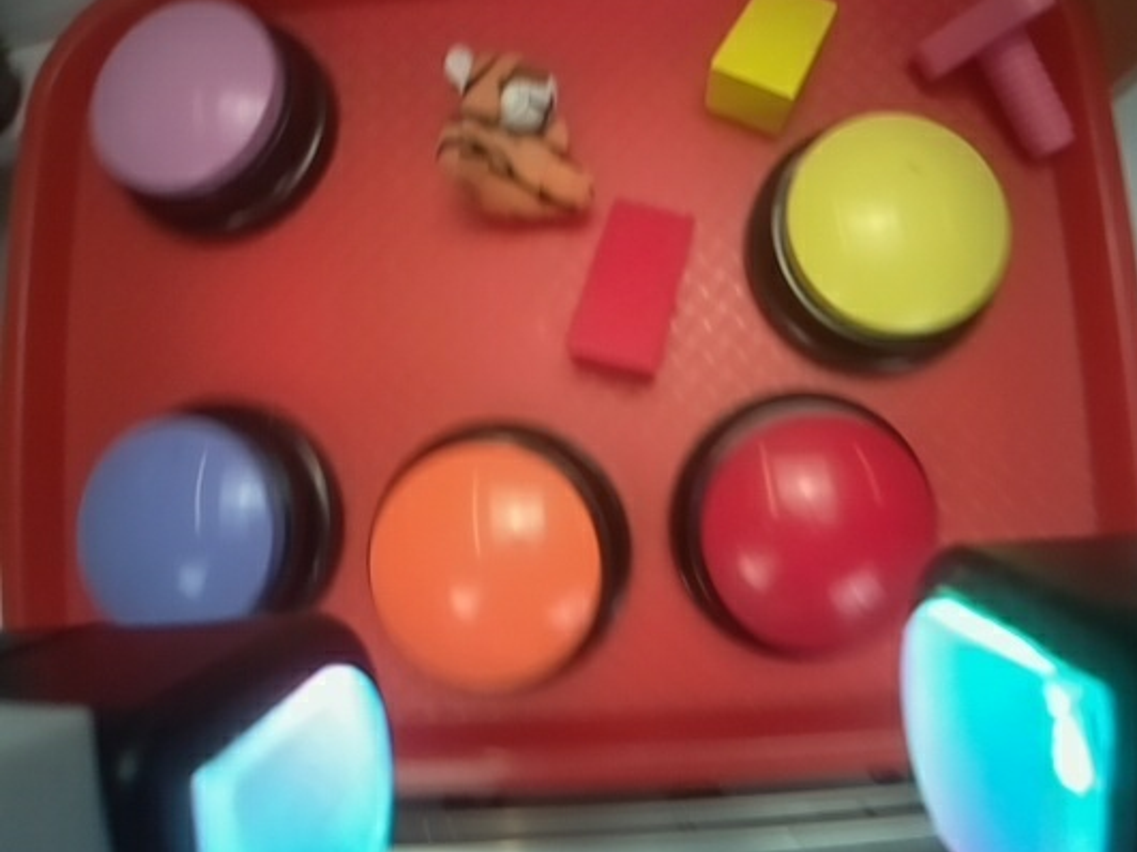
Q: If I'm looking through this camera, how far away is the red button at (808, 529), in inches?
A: 8.3 inches
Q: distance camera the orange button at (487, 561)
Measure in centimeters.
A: 21.2 centimeters
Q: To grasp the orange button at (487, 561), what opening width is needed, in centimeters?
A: 7.2 centimeters
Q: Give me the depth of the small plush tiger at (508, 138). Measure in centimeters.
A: 22.5 centimeters
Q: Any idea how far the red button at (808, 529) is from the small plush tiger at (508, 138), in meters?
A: 0.155 meters
